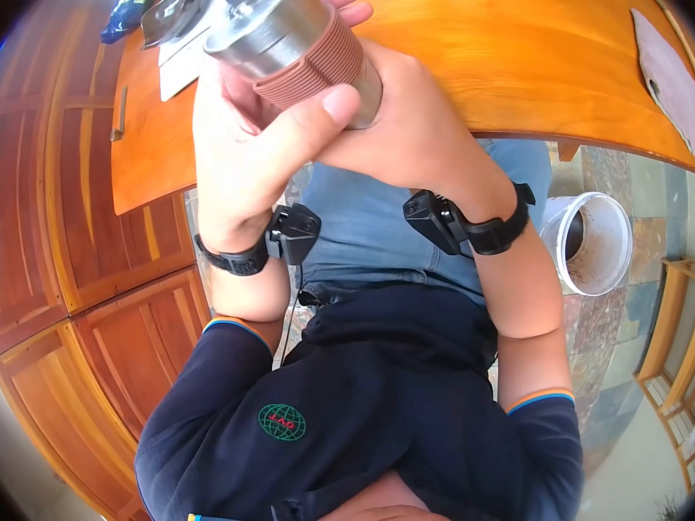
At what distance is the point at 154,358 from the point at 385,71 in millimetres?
1213

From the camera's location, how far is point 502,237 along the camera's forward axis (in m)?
0.170

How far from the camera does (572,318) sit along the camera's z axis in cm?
79.4

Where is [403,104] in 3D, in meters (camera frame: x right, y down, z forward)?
(0.030, -0.084, 0.125)

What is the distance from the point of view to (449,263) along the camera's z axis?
36.9 cm

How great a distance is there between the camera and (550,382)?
0.190 m

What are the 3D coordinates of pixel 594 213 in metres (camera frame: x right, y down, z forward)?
(0.834, -0.165, 0.603)

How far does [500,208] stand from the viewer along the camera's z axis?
0.511 ft

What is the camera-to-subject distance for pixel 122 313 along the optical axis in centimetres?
82.0

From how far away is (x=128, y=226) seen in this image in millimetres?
898

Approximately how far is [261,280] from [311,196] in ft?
0.828

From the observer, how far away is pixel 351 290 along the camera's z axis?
402mm

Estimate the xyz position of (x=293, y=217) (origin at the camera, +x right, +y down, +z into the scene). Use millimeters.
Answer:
(-42, -34, 206)

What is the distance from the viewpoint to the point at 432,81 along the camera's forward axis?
0.401 ft
